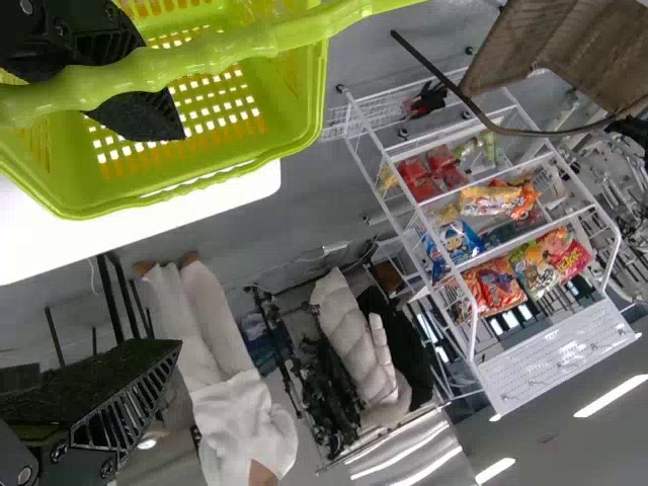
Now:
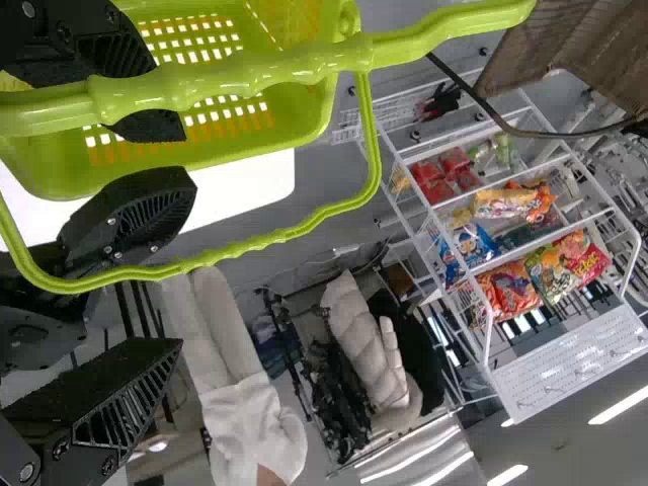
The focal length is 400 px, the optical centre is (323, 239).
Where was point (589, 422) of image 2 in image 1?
[575, 415]
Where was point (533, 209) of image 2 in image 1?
[517, 206]
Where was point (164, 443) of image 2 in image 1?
[153, 441]
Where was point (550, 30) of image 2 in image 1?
[532, 31]
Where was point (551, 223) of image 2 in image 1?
[535, 220]
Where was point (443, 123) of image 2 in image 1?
[430, 120]
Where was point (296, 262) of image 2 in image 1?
[285, 260]
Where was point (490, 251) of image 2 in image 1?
[476, 248]
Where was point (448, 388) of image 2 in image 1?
[436, 383]
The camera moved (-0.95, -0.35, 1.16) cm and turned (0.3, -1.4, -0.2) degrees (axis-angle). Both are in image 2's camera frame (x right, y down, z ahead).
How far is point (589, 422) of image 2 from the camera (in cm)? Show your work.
In image 1: (575, 415)
Lens distortion: small
Corrected for the turn = (575, 415) rotated by (-0.3, 1.4, 0.2) degrees = (589, 421)
Shift in y = 421 − 422 = -1 px, too small to triangulate
Depth ≈ 526.1 cm
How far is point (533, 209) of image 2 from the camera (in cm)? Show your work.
In image 1: (517, 206)
Lens distortion: small
Corrected for the turn = (517, 206) rotated by (-0.3, 1.4, 0.2) degrees = (529, 208)
Shift in x = 529 − 533 = -4 px, too small to triangulate
Depth ≈ 167.6 cm
